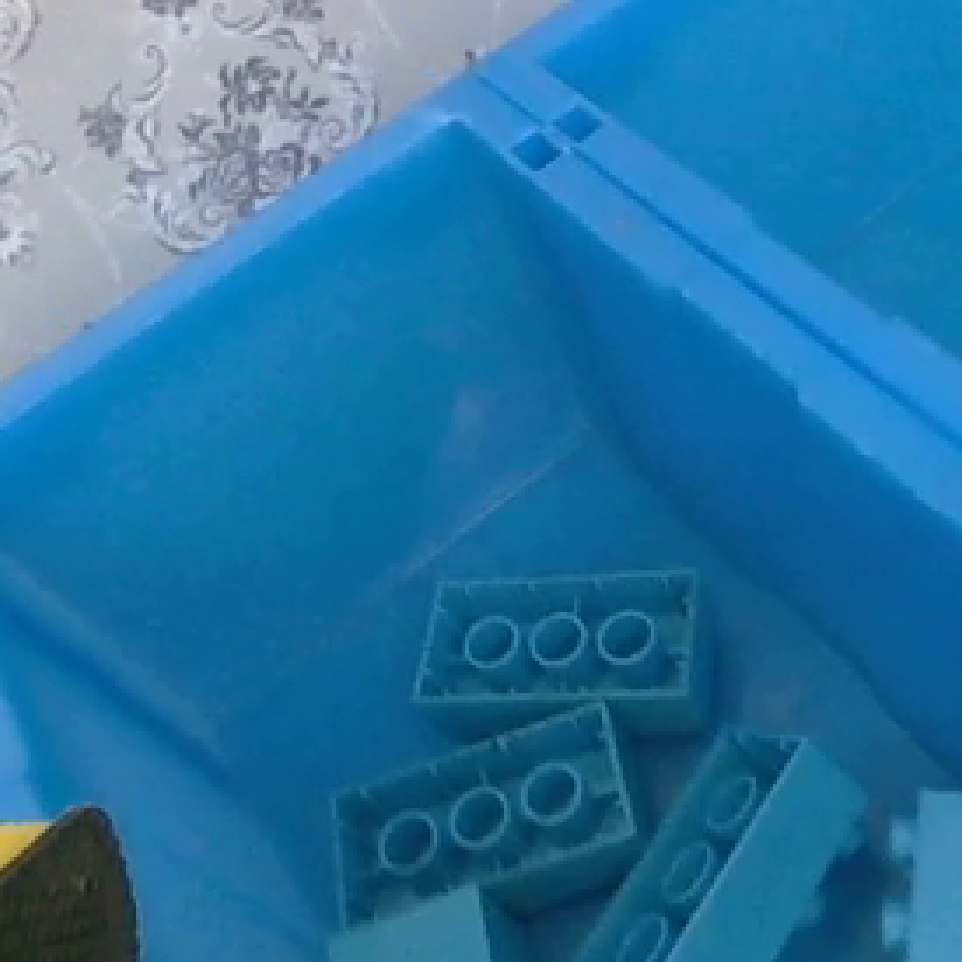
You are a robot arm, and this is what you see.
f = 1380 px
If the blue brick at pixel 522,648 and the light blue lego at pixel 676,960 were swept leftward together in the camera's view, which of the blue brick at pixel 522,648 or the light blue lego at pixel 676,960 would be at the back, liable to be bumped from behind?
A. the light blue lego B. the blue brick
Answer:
A
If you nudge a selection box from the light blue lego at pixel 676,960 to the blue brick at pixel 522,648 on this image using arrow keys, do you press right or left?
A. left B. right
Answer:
A
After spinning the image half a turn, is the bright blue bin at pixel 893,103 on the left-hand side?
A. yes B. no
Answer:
A
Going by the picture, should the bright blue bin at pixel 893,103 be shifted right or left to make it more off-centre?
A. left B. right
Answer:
B
